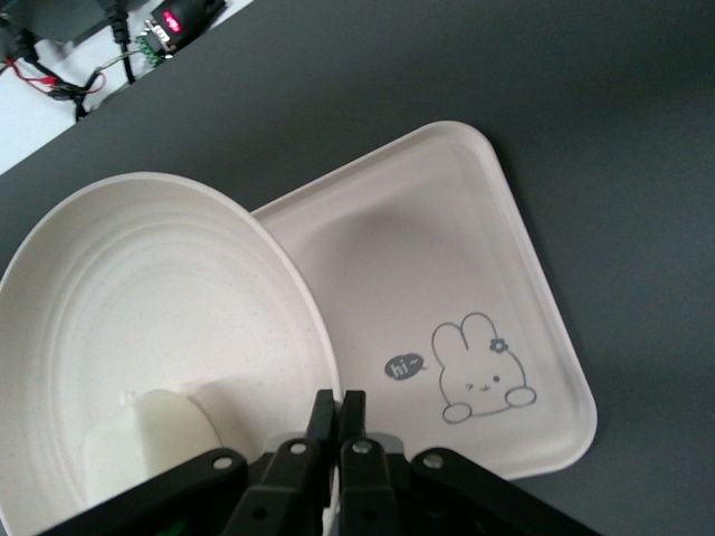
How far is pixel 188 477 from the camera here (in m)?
0.107

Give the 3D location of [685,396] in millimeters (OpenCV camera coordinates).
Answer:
(177, 69, 233)

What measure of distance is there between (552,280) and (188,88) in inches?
12.62

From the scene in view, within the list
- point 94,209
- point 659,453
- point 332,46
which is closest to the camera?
point 94,209

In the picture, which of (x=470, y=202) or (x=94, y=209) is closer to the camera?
(x=94, y=209)

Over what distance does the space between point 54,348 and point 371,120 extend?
0.754 feet

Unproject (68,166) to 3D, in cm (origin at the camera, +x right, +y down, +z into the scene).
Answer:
(-27.9, -9.8, 41.0)

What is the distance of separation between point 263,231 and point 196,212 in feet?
0.112

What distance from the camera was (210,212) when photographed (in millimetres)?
170

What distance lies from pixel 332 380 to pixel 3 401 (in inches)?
6.09

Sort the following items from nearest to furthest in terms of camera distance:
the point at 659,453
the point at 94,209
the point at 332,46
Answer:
the point at 94,209
the point at 659,453
the point at 332,46

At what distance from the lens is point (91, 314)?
199mm

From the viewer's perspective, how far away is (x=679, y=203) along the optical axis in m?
0.235

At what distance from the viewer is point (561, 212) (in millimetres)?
256

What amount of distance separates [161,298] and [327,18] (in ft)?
0.794

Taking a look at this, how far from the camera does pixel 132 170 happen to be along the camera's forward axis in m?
0.380

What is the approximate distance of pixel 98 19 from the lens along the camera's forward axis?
390 mm

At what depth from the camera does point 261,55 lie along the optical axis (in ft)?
1.097

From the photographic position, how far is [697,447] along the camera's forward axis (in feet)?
0.756

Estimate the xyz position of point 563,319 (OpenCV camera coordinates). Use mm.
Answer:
(120, 30, 255)

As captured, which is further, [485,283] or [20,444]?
[485,283]

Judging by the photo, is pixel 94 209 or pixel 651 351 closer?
pixel 94 209

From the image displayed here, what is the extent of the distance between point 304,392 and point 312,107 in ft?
0.734
